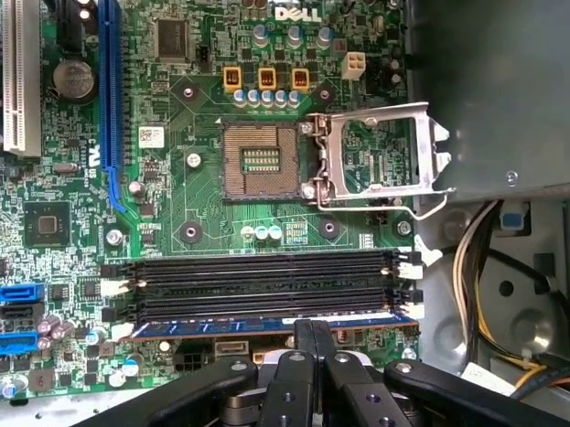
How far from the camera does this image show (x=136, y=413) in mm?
81

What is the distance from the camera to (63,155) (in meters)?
0.185

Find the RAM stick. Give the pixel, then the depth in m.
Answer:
[267,323], 0.182 m

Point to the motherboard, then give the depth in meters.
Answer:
(194, 197), 0.193 meters

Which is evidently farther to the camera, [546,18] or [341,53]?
[341,53]

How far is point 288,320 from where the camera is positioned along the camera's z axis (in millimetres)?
184

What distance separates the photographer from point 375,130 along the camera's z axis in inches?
8.14

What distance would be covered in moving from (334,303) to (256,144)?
0.312ft

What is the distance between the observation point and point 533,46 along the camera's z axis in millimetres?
132

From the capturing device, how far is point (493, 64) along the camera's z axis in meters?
0.152

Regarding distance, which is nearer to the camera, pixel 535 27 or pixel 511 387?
pixel 535 27

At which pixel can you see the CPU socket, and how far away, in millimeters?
(258, 160), 197 millimeters

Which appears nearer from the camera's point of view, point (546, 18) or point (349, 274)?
point (546, 18)

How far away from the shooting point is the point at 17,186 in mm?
183

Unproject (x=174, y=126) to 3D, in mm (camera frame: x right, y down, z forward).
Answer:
(-59, -46, 194)

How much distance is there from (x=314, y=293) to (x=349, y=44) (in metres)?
0.142

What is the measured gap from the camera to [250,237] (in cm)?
19.6

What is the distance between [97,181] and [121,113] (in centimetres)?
3.7

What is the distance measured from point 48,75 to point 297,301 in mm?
174

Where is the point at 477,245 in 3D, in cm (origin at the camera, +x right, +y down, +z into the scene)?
(10.9, 1.8, 20.3)
